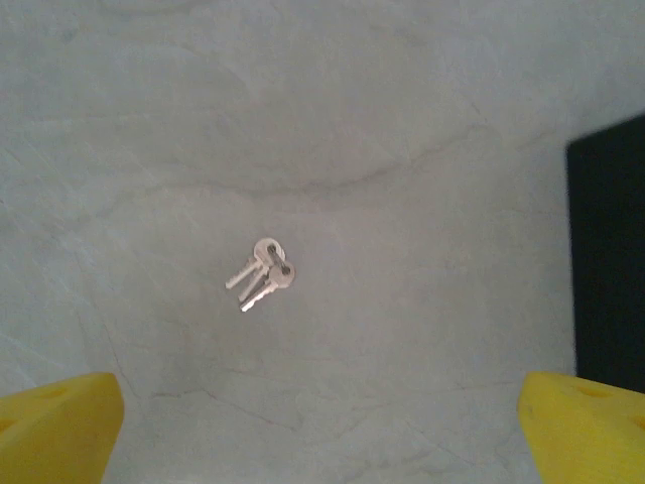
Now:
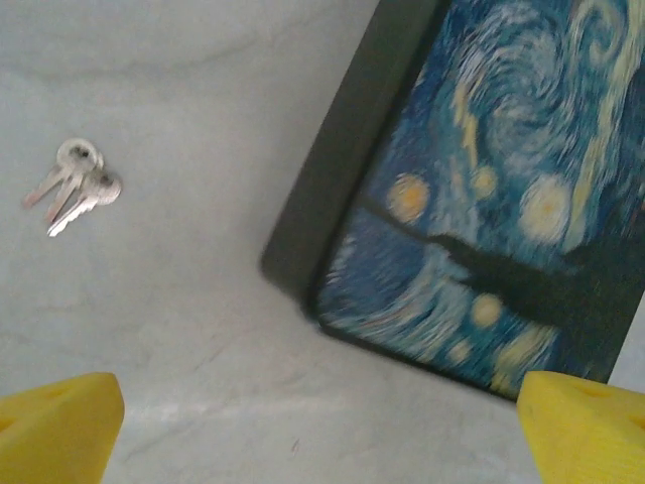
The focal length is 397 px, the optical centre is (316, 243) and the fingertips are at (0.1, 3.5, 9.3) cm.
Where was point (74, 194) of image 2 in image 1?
[262, 279]
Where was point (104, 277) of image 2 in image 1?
[275, 348]
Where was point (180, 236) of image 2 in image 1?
[335, 317]
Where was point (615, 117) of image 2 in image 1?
out of view
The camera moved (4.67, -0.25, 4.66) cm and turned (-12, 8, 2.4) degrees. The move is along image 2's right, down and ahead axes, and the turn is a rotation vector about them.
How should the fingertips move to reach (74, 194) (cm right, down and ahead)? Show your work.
In image 1: (262, 279)
Lens distortion: small
With the camera's turn undone = (262, 279) rotated by (12, -8, -2.4) degrees = (204, 199)
Disparity in x = 204 - 74 = 130 px
Pixels from centre = 204 - 316 = -112 px
Depth = (focal length * move right - pixels from centre * move ahead) / disparity = (397 * 4.67 - (-112) * 4.66) / 130 = (1853.99 - (-521.92)) / 130 = 2375.91 / 130 = 18.3 cm
Right of the camera ≈ -11.4 cm
Down from the camera ≈ -2.3 cm
Offset = (right, down, depth) - fingertips = (-11.4, -2.3, 18.3) - (0.1, 3.5, 9.3) = (-11.5, -5.8, 9.0) cm
Would the fingertips close on that exact spot? no
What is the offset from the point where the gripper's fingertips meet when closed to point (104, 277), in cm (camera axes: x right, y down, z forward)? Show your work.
In image 1: (275, 348)
Lens distortion: small
With the camera's turn undone = (275, 348) rotated by (12, -8, -2.4) degrees = (223, 267)
Disparity in x = 223 - 104 = 119 px
Pixels from centre = 223 - 316 = -93 px
Depth = (focal length * move right - pixels from centre * move ahead) / disparity = (397 * 4.67 - (-93) * 4.66) / 119 = (1853.99 - (-433.38)) / 119 = 2287.37 / 119 = 19.2 cm
Right of the camera ≈ -10.4 cm
Down from the camera ≈ 1.7 cm
Offset = (right, down, depth) - fingertips = (-10.4, 1.7, 19.2) - (0.1, 3.5, 9.3) = (-10.5, -1.8, 9.9) cm
Would the fingertips close on that exact spot? no
